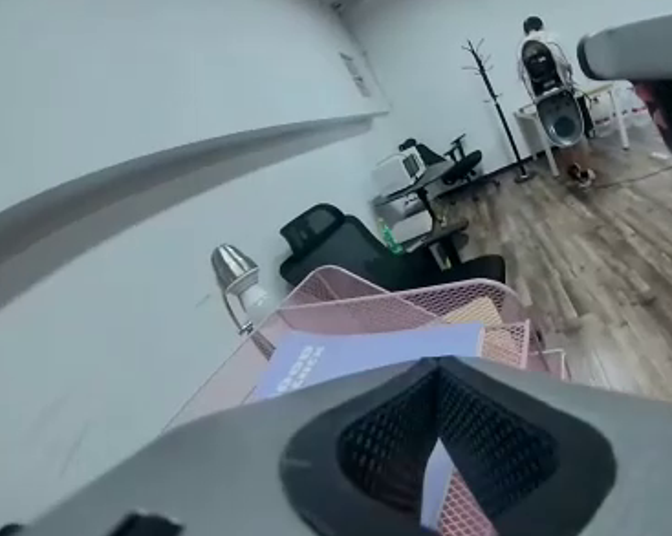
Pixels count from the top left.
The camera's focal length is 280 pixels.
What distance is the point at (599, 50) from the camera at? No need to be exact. 6 cm
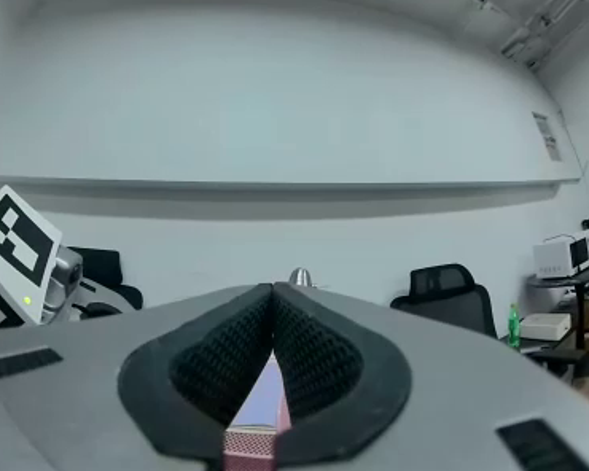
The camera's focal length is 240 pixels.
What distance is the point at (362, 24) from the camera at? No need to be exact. 140 cm
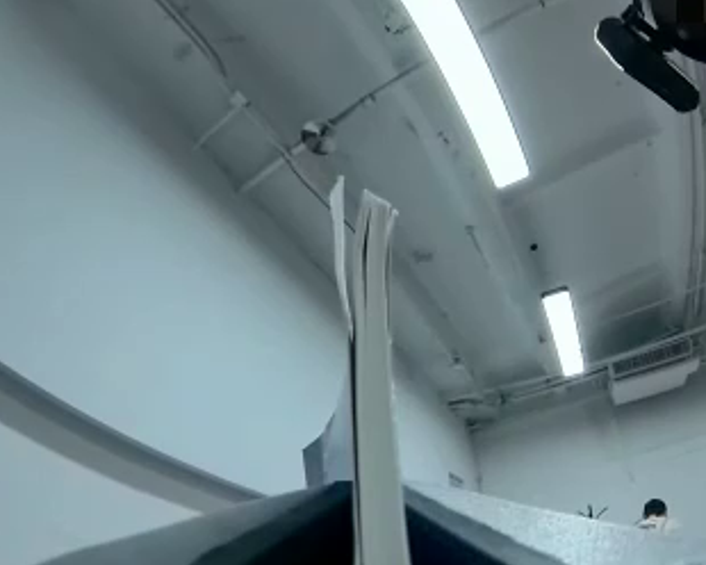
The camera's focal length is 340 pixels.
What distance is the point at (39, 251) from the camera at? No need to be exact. 106 cm
